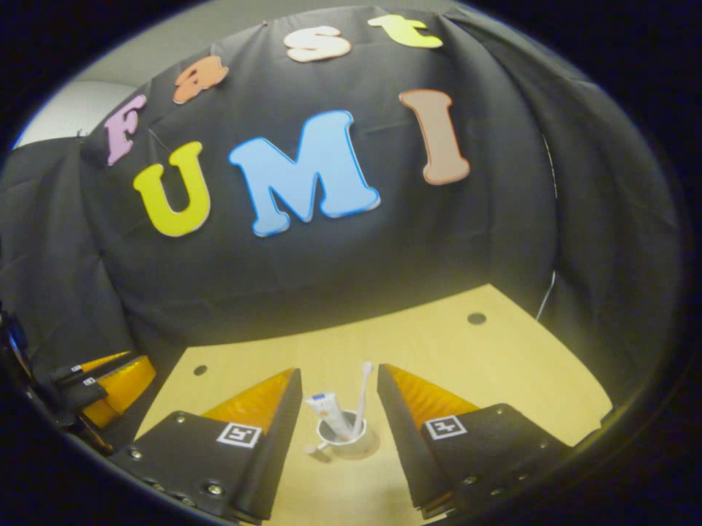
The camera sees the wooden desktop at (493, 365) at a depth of 15.4 inches.
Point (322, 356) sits 22.5 inches from the camera.
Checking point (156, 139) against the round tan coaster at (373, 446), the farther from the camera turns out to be point (156, 139).
